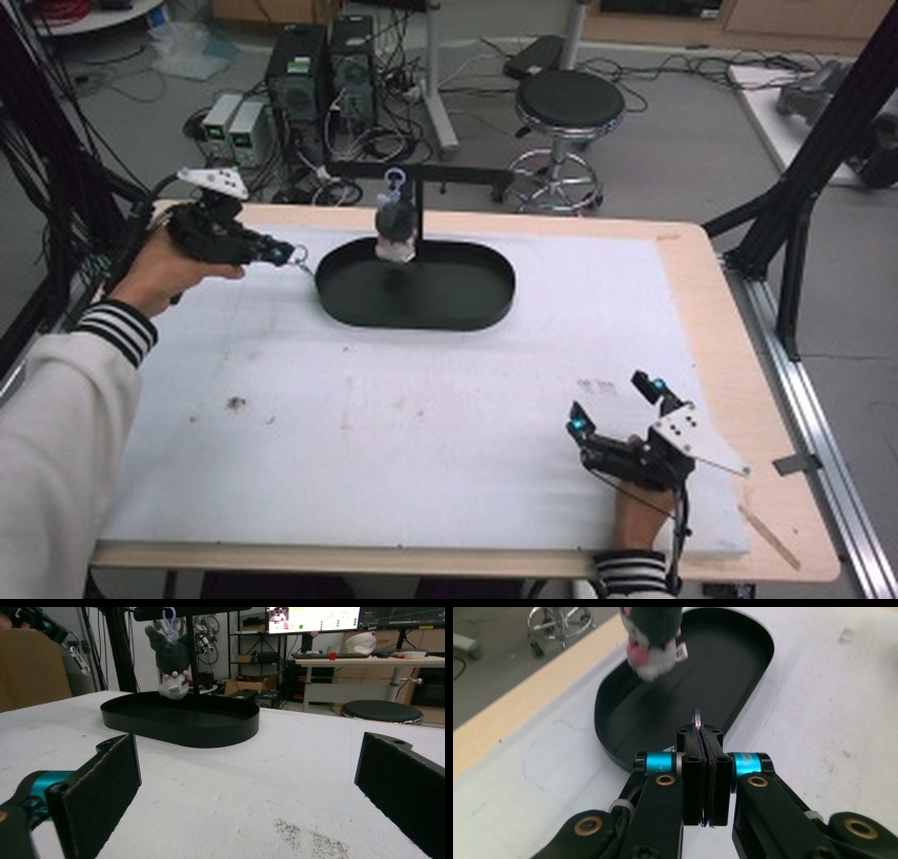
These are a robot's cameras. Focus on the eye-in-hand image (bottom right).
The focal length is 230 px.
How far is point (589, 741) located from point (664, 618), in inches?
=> 6.1 inches
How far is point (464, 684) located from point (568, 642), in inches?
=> 20.2 inches
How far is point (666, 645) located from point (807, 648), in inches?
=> 10.3 inches
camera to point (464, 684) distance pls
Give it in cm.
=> 106.9 centimeters
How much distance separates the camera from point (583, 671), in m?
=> 0.332 meters
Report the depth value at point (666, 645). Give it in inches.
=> 9.3 inches
